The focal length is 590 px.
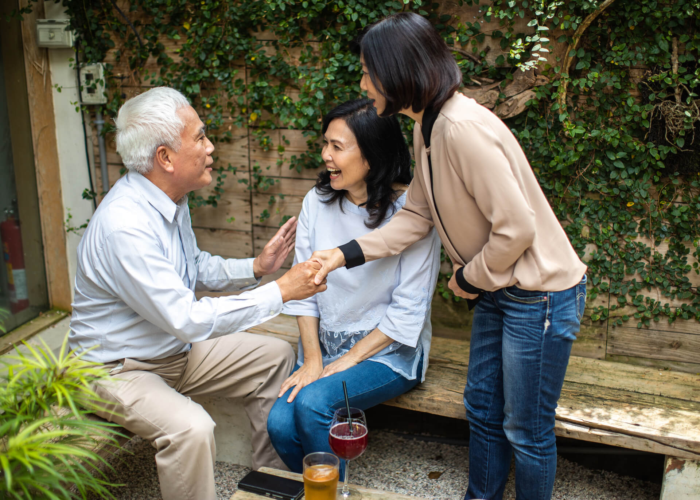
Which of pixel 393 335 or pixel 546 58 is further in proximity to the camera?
pixel 546 58

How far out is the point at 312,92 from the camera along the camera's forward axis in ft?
9.98

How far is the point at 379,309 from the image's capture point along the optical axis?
2.34m

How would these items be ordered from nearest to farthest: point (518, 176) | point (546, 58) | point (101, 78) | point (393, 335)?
point (518, 176) → point (393, 335) → point (546, 58) → point (101, 78)

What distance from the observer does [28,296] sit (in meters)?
3.55

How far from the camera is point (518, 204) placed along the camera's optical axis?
1648mm

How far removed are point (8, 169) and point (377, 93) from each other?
8.39 ft

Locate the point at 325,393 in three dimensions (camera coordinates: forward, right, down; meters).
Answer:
(2.11, -0.09, 0.52)

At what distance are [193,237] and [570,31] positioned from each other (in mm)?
1886

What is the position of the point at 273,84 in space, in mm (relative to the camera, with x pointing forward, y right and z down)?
(3152, -409, -892)

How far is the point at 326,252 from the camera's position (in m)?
2.15

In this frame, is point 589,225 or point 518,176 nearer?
point 518,176

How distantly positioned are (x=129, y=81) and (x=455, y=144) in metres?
2.41

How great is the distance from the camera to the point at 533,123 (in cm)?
275

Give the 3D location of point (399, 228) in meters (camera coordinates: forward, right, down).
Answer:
(2.14, 0.18, -0.08)

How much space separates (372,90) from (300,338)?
1.07m

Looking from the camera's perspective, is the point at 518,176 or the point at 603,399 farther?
the point at 603,399

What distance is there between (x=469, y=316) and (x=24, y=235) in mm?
2647

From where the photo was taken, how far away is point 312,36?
301 centimetres

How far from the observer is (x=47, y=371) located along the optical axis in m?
1.20

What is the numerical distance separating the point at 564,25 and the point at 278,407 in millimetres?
1985

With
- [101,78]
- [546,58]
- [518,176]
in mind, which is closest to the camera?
[518,176]

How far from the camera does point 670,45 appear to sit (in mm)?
2475
